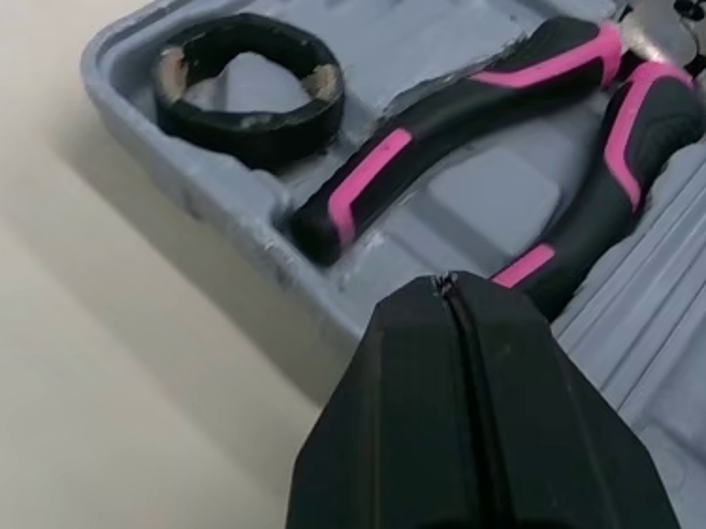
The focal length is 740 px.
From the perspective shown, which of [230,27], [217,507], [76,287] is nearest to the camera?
[217,507]

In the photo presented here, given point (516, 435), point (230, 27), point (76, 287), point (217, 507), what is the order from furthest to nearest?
1. point (230, 27)
2. point (76, 287)
3. point (217, 507)
4. point (516, 435)

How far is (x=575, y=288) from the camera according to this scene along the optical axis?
14.8 cm

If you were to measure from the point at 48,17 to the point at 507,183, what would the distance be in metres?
0.127

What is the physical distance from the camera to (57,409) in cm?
14.1

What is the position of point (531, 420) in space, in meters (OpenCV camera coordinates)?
(0.016, 0.014, 0.064)

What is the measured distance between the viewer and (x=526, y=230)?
0.165 meters

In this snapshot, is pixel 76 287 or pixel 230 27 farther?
pixel 230 27

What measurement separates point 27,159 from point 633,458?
0.151 metres

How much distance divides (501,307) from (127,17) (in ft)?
0.411

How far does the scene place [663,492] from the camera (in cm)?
6.2

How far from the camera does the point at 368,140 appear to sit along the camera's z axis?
0.528 feet

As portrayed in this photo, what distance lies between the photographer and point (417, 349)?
73mm

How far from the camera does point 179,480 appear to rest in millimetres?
136

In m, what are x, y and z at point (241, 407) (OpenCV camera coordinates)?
(-0.021, 0.028, 0.145)

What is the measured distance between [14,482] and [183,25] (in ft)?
0.343

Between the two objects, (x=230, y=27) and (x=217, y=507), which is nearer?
(x=217, y=507)

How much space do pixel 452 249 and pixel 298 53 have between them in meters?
0.060

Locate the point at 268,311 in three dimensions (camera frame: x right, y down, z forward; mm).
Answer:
(-17, 10, 155)

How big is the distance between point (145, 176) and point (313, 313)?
5.6 centimetres

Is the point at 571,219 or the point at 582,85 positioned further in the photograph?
the point at 582,85

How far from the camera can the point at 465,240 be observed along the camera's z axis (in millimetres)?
162

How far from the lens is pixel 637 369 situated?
0.139 m
